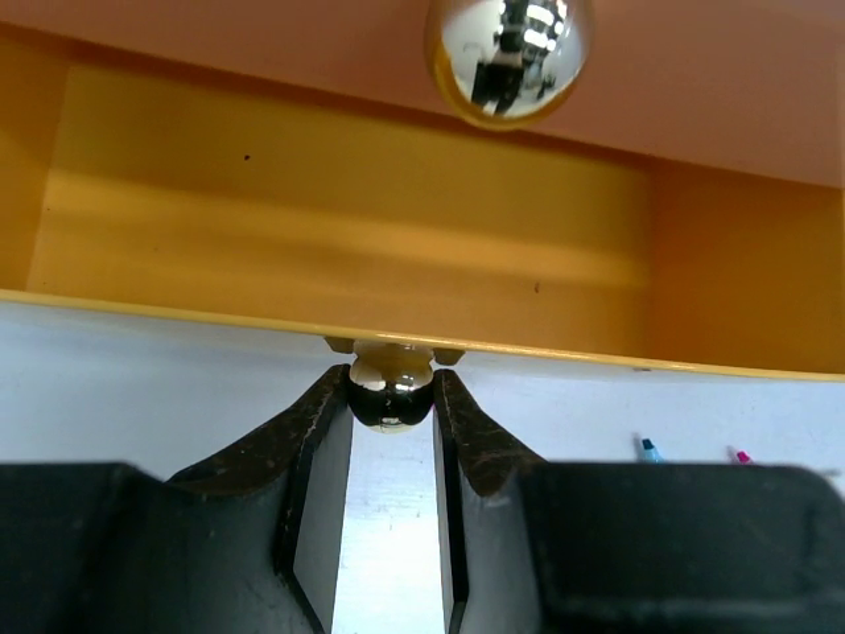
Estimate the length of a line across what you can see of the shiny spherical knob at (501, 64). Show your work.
True size ≈ 2.0 cm
Endpoints: (429, 64), (582, 64)
Size in pixels = 582 − 429 = 153 px
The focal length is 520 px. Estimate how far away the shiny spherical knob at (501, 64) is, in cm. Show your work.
Distance from the camera = focal length × true size ÷ size in pixels = 520 × 2.0 ÷ 153 = 6.8 cm
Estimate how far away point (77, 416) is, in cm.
24.0
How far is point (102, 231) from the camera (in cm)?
15.6
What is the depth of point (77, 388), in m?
0.241
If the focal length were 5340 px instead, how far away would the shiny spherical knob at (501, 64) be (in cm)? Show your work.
Distance from the camera = focal length × true size ÷ size in pixels = 5340 × 2.0 ÷ 153 = 69.8 cm
